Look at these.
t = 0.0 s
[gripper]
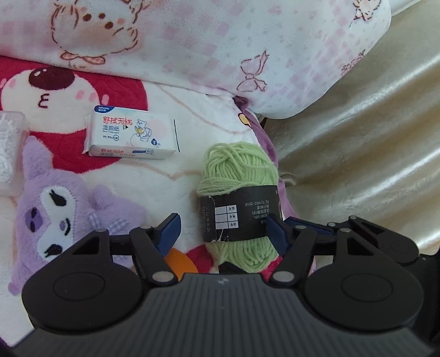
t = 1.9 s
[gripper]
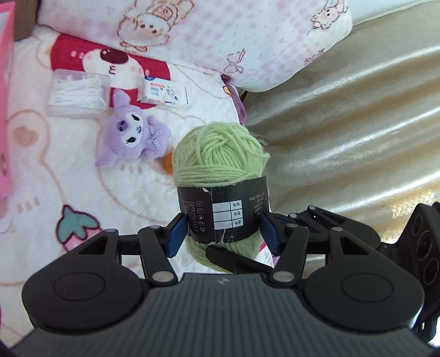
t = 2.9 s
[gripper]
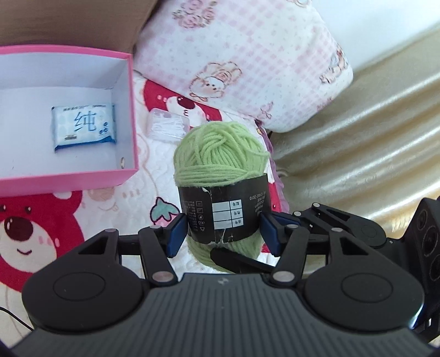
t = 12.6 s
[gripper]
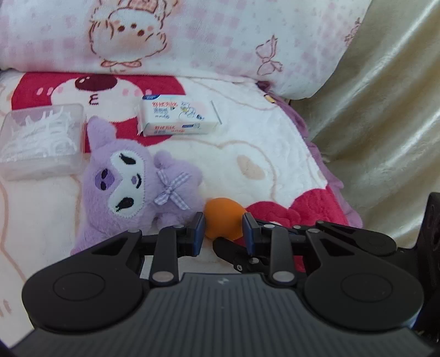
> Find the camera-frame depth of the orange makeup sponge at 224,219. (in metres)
0.151
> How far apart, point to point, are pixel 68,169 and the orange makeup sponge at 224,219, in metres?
0.136
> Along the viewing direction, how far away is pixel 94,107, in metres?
0.181
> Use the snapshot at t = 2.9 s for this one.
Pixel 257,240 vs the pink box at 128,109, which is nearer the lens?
pixel 257,240
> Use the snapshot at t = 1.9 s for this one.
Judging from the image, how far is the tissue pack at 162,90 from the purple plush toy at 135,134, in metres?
0.107
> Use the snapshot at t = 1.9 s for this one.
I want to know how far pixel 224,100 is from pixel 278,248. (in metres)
0.403
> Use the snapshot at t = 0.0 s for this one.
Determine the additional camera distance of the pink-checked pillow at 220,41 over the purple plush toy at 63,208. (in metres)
0.111
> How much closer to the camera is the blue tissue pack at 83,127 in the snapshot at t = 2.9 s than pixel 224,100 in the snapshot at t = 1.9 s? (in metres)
0.162
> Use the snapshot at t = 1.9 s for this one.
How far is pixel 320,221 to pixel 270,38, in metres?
0.374
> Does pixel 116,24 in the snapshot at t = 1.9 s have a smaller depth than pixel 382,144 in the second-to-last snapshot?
yes
